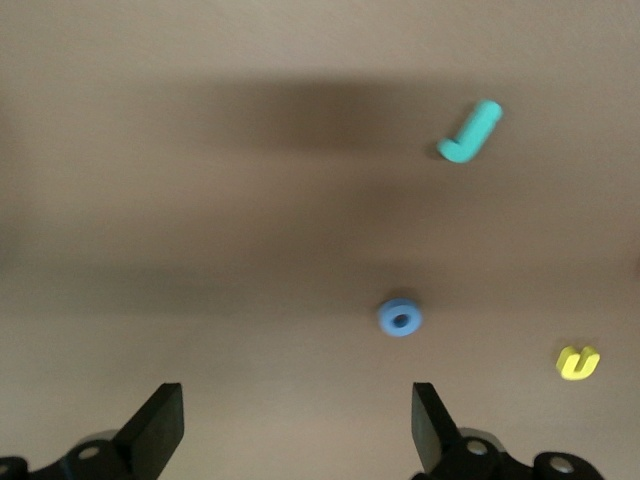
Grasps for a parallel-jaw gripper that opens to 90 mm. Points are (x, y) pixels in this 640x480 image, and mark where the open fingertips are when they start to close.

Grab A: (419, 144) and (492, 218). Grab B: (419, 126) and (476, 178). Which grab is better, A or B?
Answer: B

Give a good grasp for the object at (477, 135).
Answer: [[437, 105], [492, 163]]

